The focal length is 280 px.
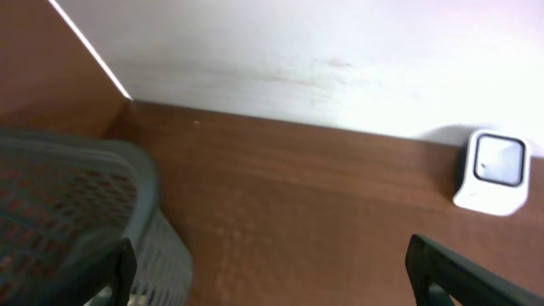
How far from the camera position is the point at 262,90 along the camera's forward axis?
0.582 meters

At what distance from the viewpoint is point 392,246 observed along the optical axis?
18.56 inches

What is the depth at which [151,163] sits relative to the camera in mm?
260

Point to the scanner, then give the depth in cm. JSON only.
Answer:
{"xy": [491, 170], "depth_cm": 45.8}

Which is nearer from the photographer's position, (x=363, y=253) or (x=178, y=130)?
(x=363, y=253)

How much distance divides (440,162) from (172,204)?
545 millimetres

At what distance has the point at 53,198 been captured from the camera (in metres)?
0.415

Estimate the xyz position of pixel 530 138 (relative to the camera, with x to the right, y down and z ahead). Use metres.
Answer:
(0.481, -0.029, 0.508)

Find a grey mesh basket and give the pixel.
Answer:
(69, 212)

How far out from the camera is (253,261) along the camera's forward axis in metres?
0.477

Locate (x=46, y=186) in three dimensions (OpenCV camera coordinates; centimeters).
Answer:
(-32.9, 4.8, 39.6)

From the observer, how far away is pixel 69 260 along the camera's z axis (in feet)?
1.526

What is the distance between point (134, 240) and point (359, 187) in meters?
0.423

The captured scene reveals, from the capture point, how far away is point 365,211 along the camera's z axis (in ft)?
1.674

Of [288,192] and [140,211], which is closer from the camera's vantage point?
[140,211]

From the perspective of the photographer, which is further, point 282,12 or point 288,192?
point 288,192

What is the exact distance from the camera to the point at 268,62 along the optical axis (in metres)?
0.518

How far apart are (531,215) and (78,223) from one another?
789 mm

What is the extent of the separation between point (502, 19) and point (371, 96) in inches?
8.34
